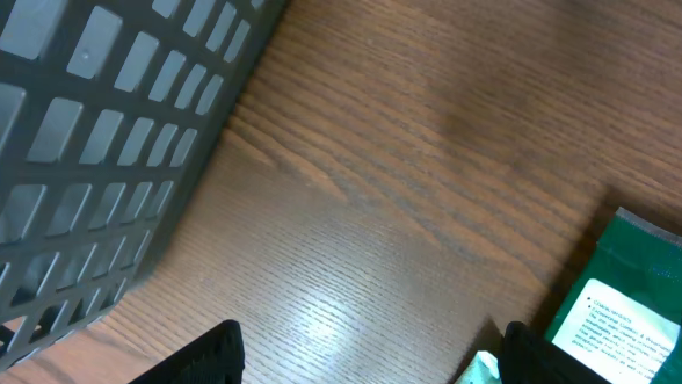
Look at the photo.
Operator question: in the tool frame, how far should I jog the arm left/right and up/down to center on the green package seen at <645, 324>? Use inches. 6.1 in to the right, 3.0 in down
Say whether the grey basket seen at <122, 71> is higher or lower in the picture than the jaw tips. higher
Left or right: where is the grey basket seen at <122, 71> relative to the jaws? left
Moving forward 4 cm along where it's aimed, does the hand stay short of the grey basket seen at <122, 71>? yes
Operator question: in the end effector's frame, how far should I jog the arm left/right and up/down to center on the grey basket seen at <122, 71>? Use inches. 4.0 in to the left, 2.2 in up
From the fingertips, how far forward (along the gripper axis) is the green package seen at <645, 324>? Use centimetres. 8.8 cm
